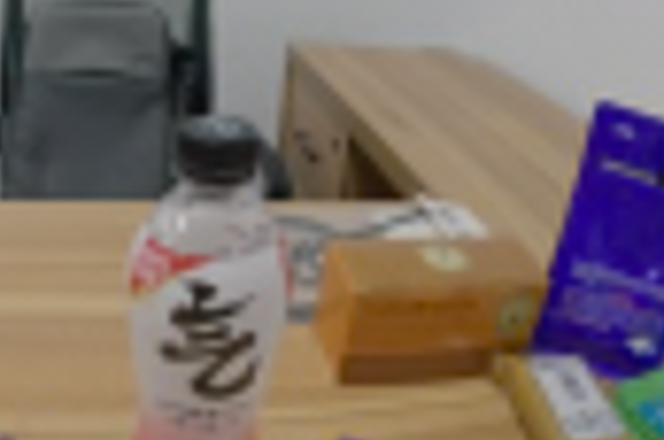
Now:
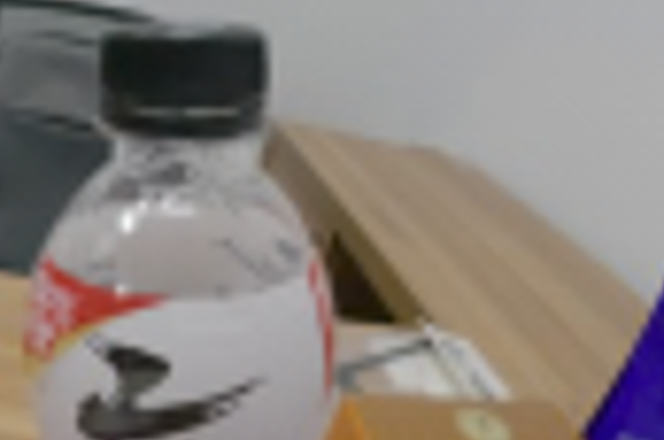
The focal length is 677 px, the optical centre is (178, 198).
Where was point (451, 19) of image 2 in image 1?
out of view
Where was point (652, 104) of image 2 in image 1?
out of view
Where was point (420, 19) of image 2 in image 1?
out of view
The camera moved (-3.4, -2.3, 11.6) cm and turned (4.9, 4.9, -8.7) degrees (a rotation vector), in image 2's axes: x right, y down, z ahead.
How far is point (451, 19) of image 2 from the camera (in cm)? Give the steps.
In image 1: out of view, so can't triangulate
Depth ≈ 147.8 cm
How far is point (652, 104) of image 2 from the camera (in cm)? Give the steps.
In image 1: out of view, so can't triangulate
Depth ≈ 88.1 cm
